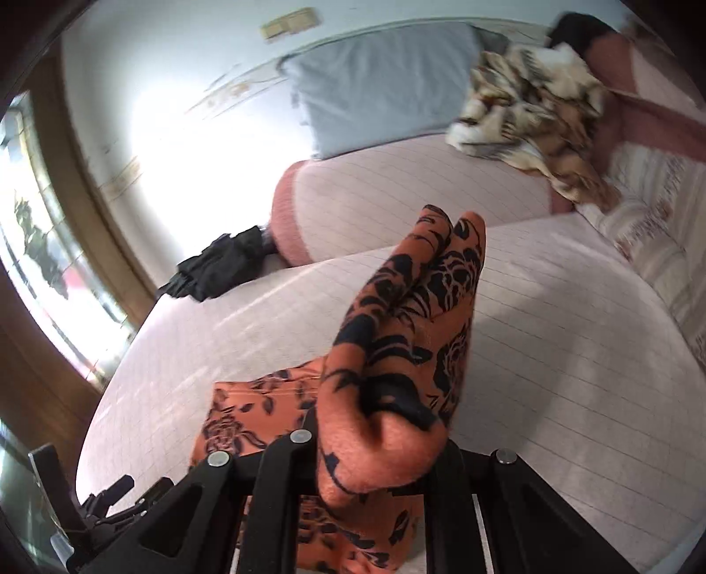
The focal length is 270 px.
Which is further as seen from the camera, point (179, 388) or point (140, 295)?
point (140, 295)

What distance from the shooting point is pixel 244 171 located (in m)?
0.812

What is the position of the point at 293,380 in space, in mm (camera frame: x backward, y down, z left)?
(-369, 100, 92)

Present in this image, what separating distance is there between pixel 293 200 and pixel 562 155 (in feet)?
2.202

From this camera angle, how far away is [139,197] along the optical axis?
851 millimetres

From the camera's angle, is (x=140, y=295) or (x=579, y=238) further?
(x=140, y=295)

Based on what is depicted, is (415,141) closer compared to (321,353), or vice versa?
(321,353)

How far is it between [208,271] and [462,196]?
0.661 meters

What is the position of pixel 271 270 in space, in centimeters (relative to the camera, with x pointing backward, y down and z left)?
(-70.3, -10.7, 23.4)

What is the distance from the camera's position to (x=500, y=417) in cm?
25.6

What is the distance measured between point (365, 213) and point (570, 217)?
0.539m

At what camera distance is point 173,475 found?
0.284 metres

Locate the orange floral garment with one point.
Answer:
(396, 353)

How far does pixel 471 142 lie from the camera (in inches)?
18.66

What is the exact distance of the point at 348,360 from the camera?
7.1 centimetres

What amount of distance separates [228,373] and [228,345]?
82 mm

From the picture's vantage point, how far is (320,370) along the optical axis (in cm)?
37.0

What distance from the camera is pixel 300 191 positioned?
2.070 feet
